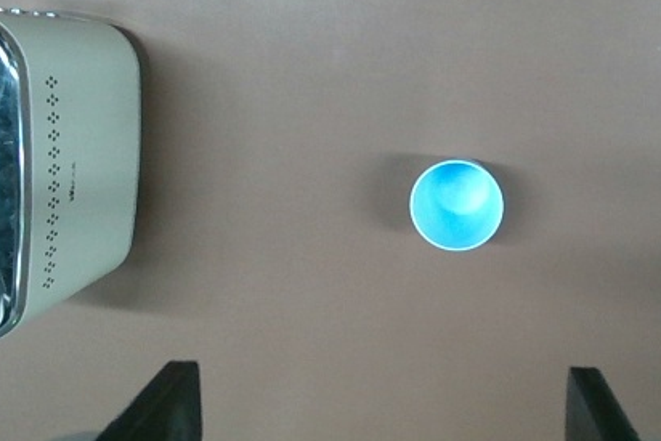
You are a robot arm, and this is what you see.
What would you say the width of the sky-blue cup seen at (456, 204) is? About 8.4 centimetres
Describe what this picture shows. A blue cup sits on a plain brownish-grey surface, with part of a pale, rounded appliance with small vent holes at the left and two dark gripper fingers at the bottom edge.
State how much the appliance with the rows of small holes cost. Can't tell from the photo.
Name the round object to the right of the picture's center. A blue cup
